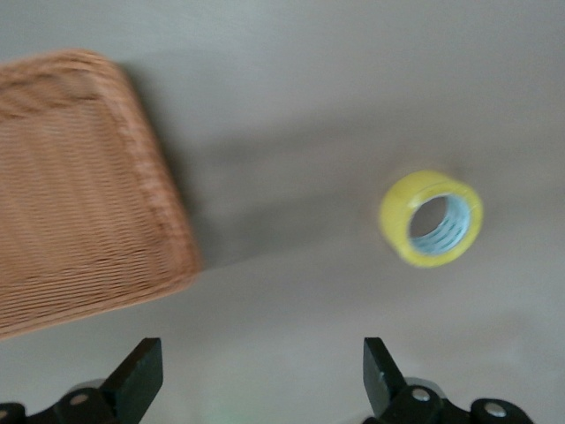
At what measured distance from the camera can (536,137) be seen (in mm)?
421

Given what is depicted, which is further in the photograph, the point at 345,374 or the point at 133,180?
the point at 345,374

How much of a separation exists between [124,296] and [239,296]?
139 millimetres

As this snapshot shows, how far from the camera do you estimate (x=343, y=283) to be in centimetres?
45.8

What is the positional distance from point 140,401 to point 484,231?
47.1cm

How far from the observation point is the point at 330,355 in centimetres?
49.9

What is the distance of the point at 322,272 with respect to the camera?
447mm

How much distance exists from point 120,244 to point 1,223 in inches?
4.83

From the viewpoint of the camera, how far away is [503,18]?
14.36 inches

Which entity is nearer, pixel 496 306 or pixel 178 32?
pixel 178 32

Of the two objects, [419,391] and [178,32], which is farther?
[178,32]

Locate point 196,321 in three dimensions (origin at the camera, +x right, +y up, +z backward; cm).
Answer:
(-11.6, -13.8, -44.6)

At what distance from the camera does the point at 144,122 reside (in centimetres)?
30.1

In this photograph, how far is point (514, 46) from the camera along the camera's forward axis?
14.81 inches

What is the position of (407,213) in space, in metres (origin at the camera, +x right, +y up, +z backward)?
(0.139, 0.003, -0.389)

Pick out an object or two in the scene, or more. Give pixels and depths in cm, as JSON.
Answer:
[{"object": "tape", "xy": [432, 219], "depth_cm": 44.3}]

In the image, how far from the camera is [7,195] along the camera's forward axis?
14.05 inches

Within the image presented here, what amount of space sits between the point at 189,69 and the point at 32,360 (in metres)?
0.414
